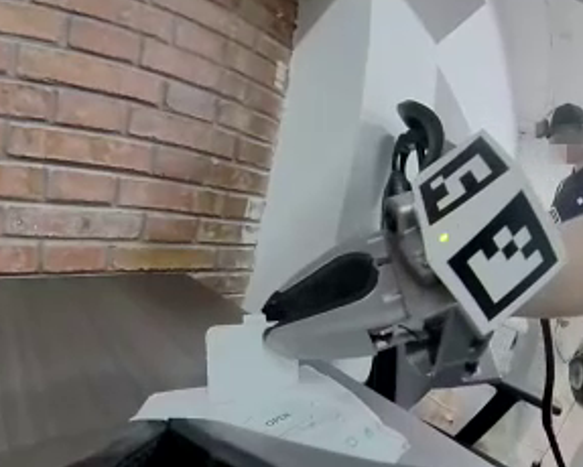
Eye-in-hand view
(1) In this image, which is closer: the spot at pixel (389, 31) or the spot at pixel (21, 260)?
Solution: the spot at pixel (21, 260)
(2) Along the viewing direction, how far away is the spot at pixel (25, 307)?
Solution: 26.5 centimeters
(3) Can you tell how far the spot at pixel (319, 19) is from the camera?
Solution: 66.2 centimeters
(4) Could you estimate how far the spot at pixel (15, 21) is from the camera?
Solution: 26.4 centimeters
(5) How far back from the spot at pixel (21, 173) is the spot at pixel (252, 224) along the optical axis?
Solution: 40.6 centimeters
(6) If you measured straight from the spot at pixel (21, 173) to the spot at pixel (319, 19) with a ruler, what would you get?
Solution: 69.2 centimeters
